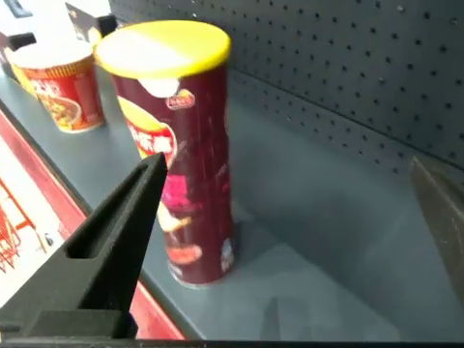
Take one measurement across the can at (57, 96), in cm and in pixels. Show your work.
Real size ≈ 12.4 cm
Edges: (49, 43), (63, 131)
Size in pixels = √((63 − 49)² + (131 − 43)²) = 89 px
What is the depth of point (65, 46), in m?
0.45
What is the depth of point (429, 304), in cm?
28.9
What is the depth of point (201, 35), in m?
0.18
